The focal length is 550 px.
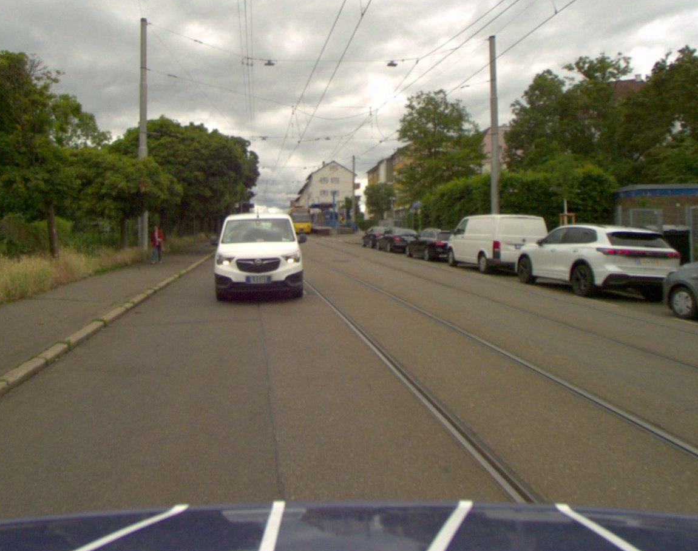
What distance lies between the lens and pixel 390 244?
3100 centimetres

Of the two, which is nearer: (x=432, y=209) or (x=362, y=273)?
(x=362, y=273)

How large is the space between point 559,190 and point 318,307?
61.5ft

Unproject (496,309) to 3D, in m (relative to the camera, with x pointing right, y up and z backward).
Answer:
(2.74, -0.60, -11.21)

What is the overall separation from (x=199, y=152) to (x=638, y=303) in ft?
65.5

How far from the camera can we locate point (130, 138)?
2799cm

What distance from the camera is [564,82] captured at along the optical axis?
60.9 metres

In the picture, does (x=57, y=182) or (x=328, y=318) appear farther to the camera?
(x=57, y=182)

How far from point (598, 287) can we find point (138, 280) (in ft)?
38.3

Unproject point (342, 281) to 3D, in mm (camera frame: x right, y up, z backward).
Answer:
(-291, -126, -16623)

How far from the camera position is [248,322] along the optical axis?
940cm

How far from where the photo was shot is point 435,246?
2383cm

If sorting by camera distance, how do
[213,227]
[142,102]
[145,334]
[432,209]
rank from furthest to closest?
[213,227]
[432,209]
[142,102]
[145,334]

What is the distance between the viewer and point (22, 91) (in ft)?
39.0

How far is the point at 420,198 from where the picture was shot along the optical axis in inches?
1677

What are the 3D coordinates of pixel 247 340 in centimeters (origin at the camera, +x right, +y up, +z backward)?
(-150, -92, -795)

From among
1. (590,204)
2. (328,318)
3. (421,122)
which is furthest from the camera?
(421,122)

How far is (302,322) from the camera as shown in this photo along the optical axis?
962 centimetres

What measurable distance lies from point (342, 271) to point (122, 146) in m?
15.3

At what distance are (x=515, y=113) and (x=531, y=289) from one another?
49721mm

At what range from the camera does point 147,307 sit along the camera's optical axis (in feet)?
37.6

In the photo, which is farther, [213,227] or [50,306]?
[213,227]

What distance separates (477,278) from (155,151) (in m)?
16.5
